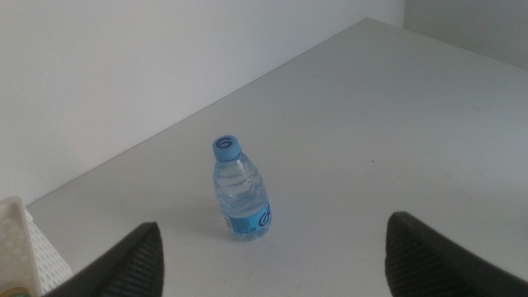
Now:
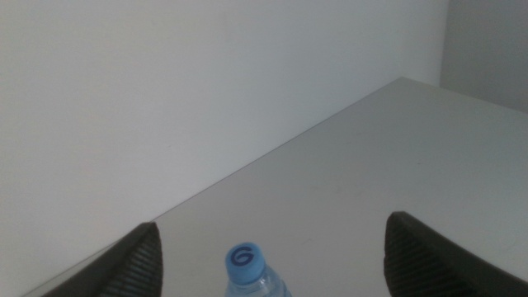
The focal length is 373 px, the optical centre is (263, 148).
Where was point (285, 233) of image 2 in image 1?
[259, 144]
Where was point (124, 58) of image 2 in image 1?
out of view
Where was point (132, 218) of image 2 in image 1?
[133, 135]
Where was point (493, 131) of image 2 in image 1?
[435, 64]
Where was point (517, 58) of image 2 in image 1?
[469, 1]
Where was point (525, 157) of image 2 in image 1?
[456, 85]
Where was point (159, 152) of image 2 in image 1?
[154, 79]
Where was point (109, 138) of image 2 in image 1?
[113, 65]
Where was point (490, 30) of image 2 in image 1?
out of view
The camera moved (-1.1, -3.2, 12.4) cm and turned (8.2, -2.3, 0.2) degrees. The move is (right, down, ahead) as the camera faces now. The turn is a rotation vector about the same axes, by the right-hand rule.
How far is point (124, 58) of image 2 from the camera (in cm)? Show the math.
In image 1: out of view, so can't triangulate
Depth by eye ≈ 47.5 cm
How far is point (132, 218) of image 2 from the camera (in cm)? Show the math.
In image 1: (133, 135)
Lens distortion: small
Without the rotation = (133, 135) rotated by (-8.2, 2.3, -0.2) degrees = (149, 189)
Shift in y = 189 - 218 = -29 px
Pixels from centre = 189 - 148 = 41 px
Depth = (focal length · move down - pixels from centre · move ahead) / shift = (373 · (-3.2) - 41 · 12.4) / (-29) = (-1193.6 - 508.4) / (-29) = -1702 / (-29) = 58.7 cm
